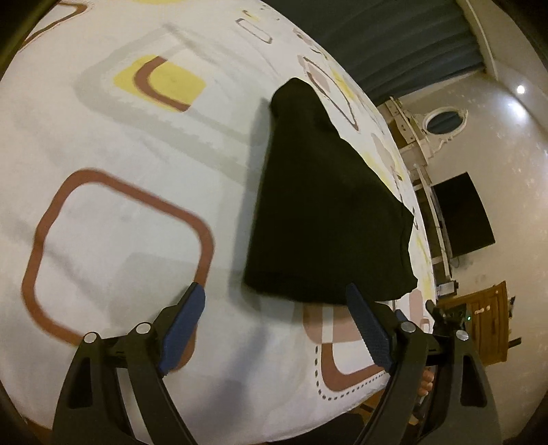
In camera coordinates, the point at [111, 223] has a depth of 3.5 inches.
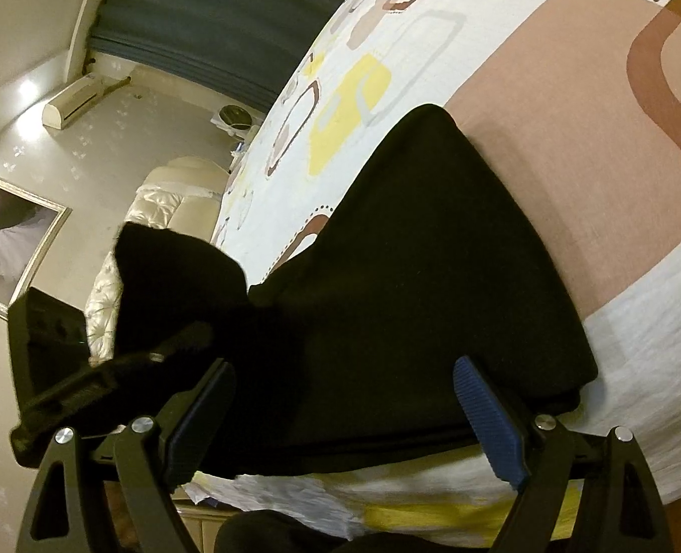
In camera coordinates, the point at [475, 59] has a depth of 7.5 inches.
